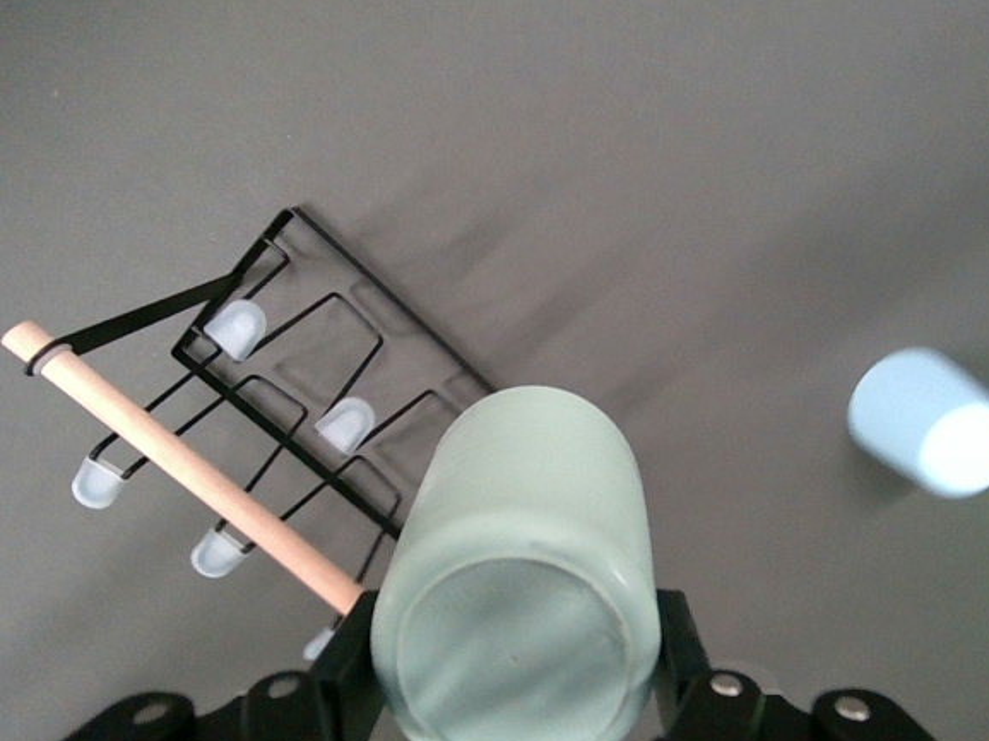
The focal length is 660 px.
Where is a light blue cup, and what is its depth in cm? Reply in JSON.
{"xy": [936, 423], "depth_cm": 37.7}
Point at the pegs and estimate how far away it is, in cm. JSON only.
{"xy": [346, 423], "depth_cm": 29.4}
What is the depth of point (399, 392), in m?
0.449
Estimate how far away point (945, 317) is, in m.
0.439
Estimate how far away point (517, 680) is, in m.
0.124
